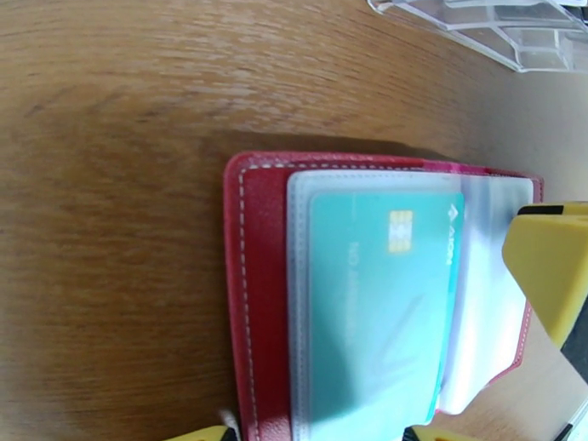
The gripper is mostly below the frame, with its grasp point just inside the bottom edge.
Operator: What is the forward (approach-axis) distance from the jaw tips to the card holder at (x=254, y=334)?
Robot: Approx. 1.0cm.
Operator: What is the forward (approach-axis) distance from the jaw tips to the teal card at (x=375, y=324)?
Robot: Approx. 2.2cm.
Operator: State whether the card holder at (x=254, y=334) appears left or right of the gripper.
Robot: Left.
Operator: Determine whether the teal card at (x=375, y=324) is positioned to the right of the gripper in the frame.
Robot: Yes.
